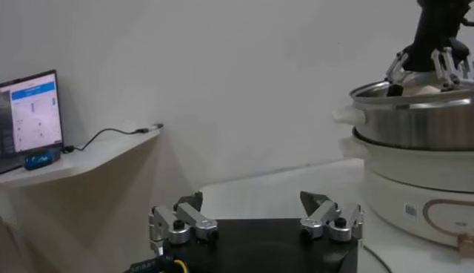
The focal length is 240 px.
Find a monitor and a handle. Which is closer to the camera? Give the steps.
Monitor: pixel (30, 118), depth ≈ 73.9 cm
Handle: pixel (349, 116), depth ≈ 40.2 cm
Depths: 40.2 < 73.9
Closer to the camera: handle
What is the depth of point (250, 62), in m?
0.686
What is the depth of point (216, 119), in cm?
73.5
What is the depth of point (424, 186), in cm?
32.9
